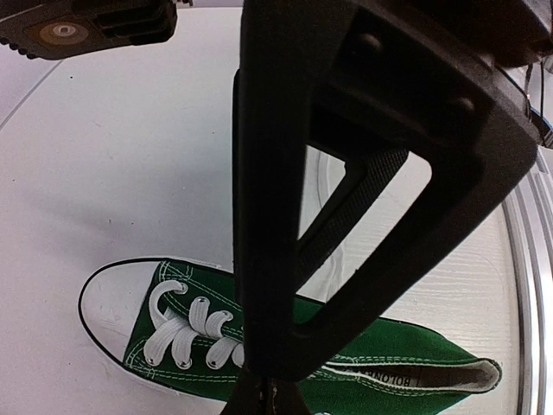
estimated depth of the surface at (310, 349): 2.4 inches
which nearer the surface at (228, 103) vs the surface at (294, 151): the surface at (294, 151)
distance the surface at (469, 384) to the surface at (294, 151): 6.0 inches
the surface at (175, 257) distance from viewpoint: 8.7 inches
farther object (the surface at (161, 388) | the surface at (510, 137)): the surface at (161, 388)
